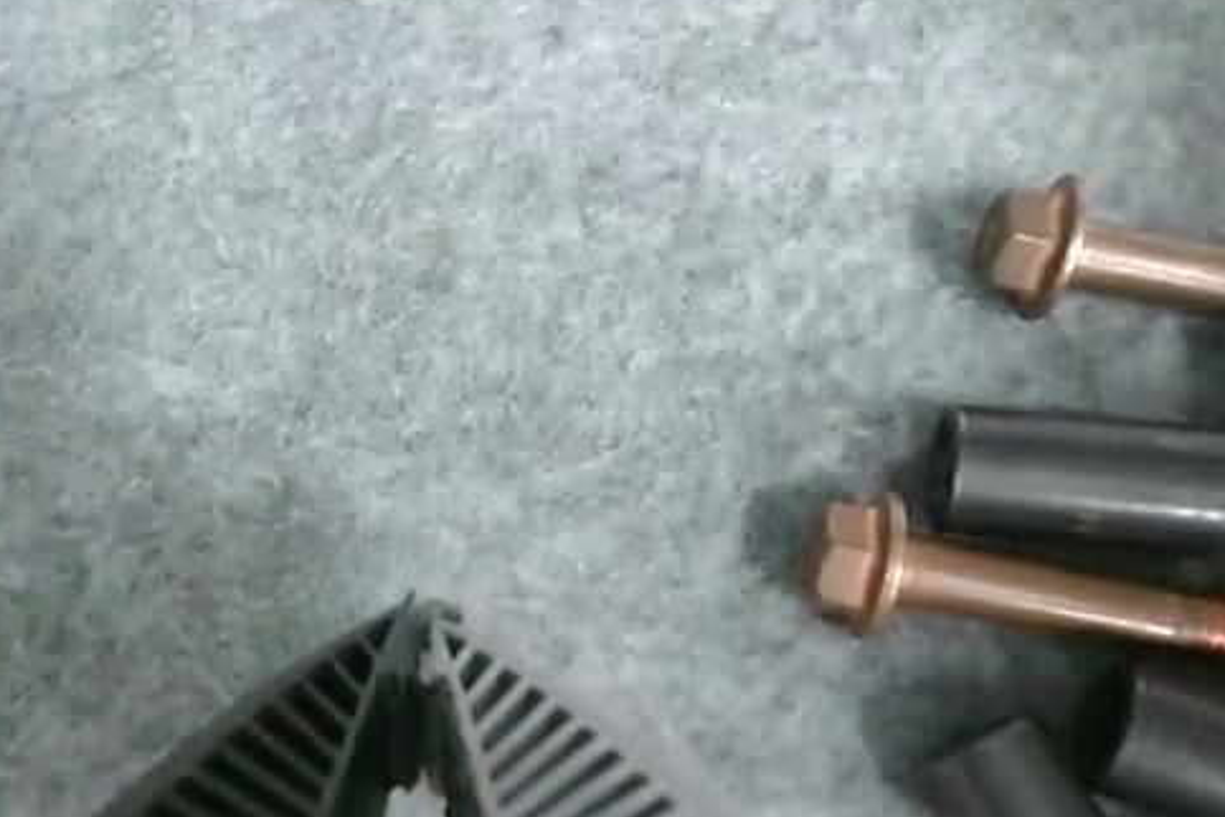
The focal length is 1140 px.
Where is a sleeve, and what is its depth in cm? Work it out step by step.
Pixel: (1091, 478)
Endpoints: (1084, 537), (1095, 419)
Span in the image = √((1095 − 1084)² + (537 − 419)²) = 119 px
Real span ≈ 1.6 cm
Depth = focal length × real span ÷ span in the image = 1140 × 1.6 ÷ 119 = 15.3 cm
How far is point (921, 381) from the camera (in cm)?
17.4
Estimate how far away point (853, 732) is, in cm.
16.1
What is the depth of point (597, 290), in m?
0.186
